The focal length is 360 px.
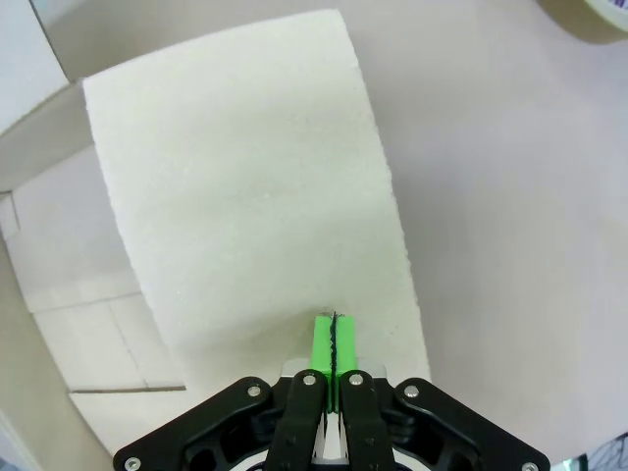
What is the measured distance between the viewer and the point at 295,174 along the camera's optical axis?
14.3 centimetres

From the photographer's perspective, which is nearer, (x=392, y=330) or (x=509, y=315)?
(x=392, y=330)

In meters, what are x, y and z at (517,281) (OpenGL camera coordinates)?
(0.152, -0.028, -0.236)

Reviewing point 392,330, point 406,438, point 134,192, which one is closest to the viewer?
point 406,438

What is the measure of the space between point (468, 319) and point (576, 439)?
23.5 centimetres

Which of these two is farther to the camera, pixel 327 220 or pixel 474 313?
pixel 474 313

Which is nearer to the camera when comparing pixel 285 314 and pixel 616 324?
pixel 285 314

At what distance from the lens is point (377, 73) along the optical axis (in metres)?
0.211

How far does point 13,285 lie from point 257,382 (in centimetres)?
33.8

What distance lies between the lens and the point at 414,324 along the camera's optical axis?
16.3 centimetres

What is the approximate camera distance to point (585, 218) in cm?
21.9

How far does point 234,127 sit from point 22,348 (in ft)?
1.076

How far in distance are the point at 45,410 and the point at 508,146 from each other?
0.480 m

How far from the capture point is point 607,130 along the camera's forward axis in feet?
0.656

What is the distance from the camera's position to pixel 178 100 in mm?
131

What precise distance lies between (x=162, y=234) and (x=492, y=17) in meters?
0.250

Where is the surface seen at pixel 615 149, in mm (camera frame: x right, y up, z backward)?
(240, 75, -203)

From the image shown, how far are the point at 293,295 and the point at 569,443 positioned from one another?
367mm

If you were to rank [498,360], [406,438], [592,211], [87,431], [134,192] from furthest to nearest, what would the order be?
[87,431]
[498,360]
[592,211]
[134,192]
[406,438]

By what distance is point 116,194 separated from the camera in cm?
13.7

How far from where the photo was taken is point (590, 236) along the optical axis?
0.222m

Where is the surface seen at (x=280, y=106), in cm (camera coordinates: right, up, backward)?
(-1.4, 5.5, -13.5)

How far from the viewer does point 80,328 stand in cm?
28.2
